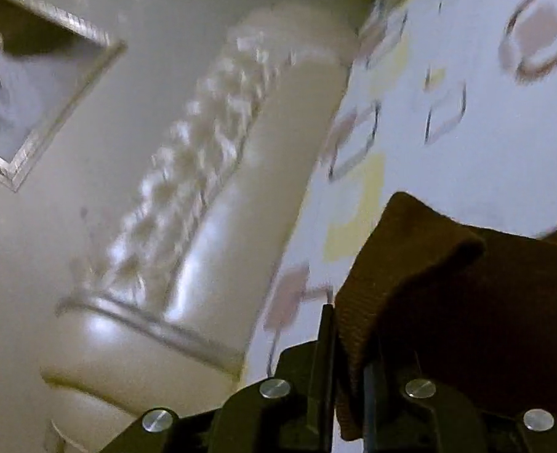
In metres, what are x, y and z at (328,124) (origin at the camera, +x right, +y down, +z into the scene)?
(0.176, -0.376, 1.348)

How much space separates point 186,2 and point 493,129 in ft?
6.240

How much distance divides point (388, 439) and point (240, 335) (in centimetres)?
99.7

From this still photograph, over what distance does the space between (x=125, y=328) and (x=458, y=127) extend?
3.075 ft

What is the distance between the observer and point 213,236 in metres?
1.136

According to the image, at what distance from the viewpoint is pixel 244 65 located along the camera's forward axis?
1.468 m

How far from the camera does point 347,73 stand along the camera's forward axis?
147.6cm

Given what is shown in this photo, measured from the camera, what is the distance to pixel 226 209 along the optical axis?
118.1 cm

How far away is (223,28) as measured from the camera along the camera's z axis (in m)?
1.783

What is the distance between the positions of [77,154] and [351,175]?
1115 millimetres

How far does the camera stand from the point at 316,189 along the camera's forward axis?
45.58 inches

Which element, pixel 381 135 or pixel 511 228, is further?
pixel 381 135

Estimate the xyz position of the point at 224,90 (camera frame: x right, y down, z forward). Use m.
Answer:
(-0.225, -0.523, 1.408)

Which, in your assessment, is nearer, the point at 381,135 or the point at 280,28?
the point at 381,135

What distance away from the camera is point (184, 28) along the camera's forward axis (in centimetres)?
171.5

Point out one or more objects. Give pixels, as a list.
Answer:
- brown sleeve cuff (411, 266)

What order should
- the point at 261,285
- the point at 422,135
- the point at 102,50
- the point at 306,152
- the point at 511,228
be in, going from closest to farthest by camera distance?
the point at 511,228, the point at 422,135, the point at 261,285, the point at 306,152, the point at 102,50

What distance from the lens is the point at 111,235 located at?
1.136 m
